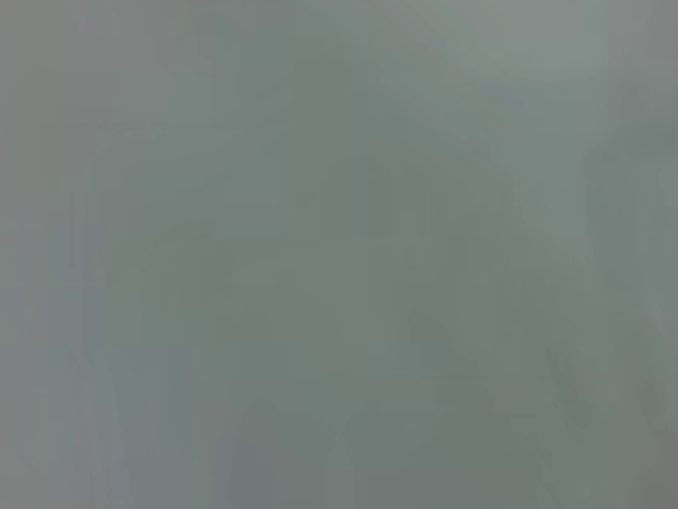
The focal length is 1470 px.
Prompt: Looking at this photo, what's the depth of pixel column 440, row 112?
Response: 359 mm

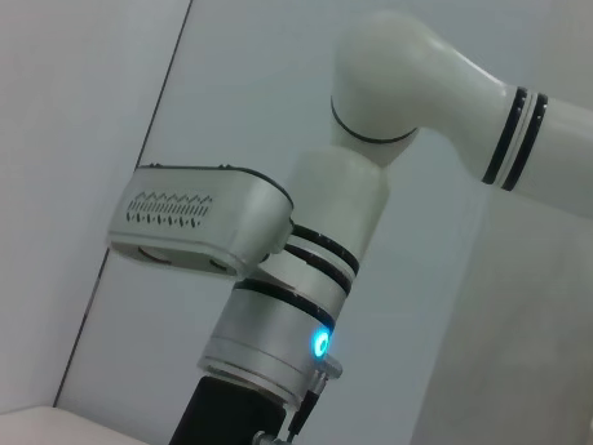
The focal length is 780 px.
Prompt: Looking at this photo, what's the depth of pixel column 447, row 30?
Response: 910 mm

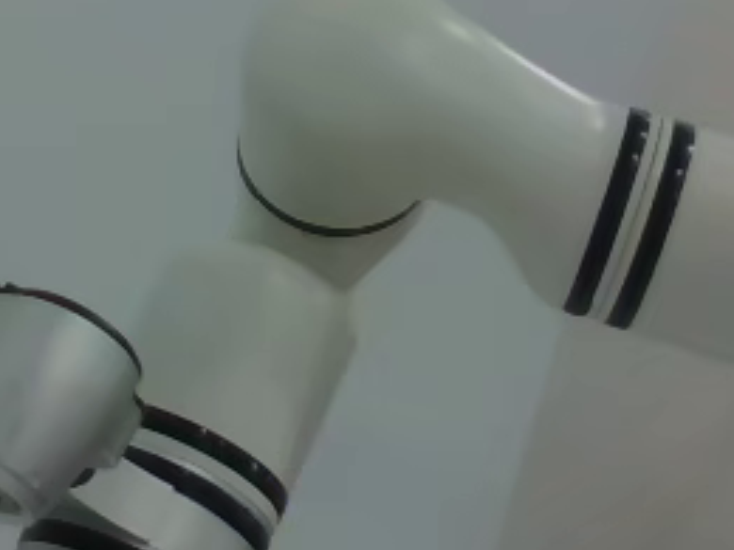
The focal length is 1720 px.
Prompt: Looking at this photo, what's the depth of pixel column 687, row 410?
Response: 1894 mm

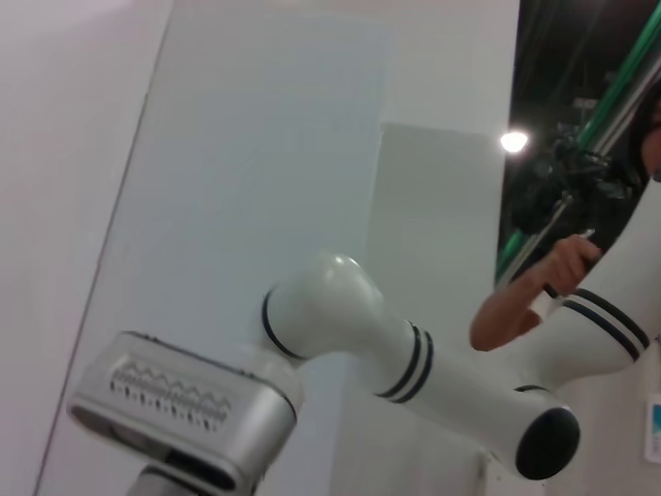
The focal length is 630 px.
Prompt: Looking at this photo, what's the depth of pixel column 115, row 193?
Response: 1010 mm

